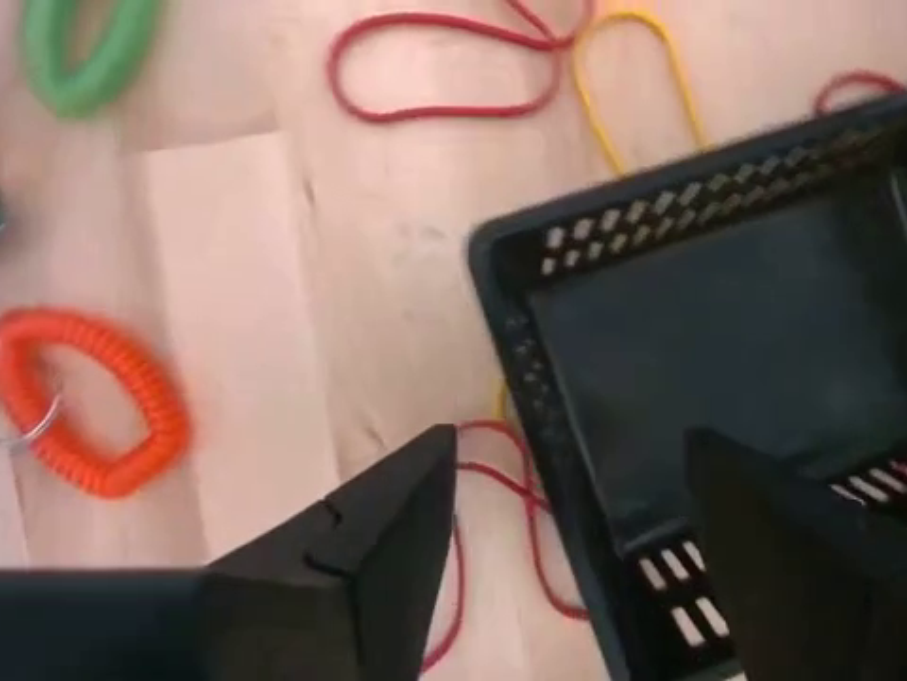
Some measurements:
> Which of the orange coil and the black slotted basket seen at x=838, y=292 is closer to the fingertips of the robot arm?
The black slotted basket
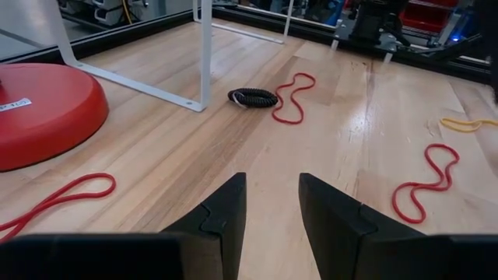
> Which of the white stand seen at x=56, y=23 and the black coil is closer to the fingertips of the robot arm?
The black coil
